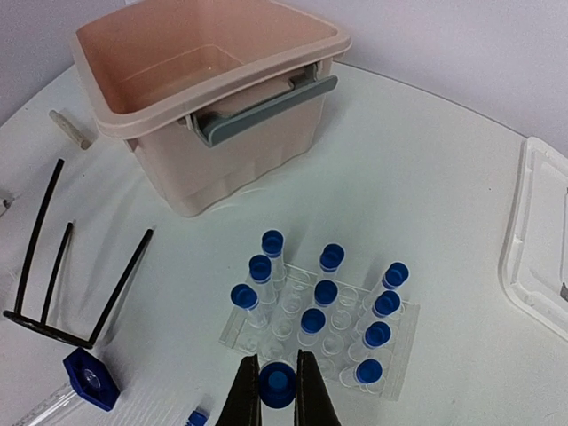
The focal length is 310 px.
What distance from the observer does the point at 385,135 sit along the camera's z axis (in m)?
0.358

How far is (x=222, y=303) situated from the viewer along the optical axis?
0.809 feet

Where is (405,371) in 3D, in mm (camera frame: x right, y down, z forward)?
(103, 128, 209)

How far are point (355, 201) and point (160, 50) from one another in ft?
1.125

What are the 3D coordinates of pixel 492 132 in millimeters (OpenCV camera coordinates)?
(322, -121, 370)

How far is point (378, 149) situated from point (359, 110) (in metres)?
0.076

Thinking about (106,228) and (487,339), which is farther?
(106,228)

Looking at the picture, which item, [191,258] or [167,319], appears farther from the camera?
[191,258]

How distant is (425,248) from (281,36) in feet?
0.856

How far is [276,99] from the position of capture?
18.2cm

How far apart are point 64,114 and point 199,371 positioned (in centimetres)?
46.3

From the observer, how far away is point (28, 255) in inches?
6.70

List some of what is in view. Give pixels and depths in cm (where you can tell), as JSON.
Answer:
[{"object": "white lid", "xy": [537, 240], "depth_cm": 26.6}, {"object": "graduated cylinder", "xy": [90, 377], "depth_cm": 17.9}, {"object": "beige tub", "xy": [169, 169], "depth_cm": 21.4}, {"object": "clear tube rack", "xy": [293, 311]}, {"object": "black wire ring stand", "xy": [58, 267]}]

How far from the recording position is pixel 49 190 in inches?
7.46

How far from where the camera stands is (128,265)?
0.253 m

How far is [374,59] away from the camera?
1.488ft

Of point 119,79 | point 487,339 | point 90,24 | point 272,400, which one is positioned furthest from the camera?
point 119,79

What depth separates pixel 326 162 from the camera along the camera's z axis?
33.2 cm
